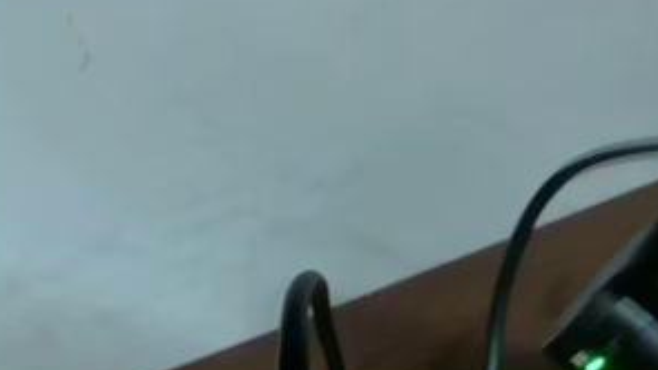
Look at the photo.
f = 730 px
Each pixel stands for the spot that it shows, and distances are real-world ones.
The Euclidean distance from pixel 357,10 to pixel 204,76 measures 4.6 inches.
Measured point to point, pixel 273,186 and pixel 123,284 are 5.2 inches apart.
Seen from the camera, pixel 204,76 lies at a depth of 18.4 inches.
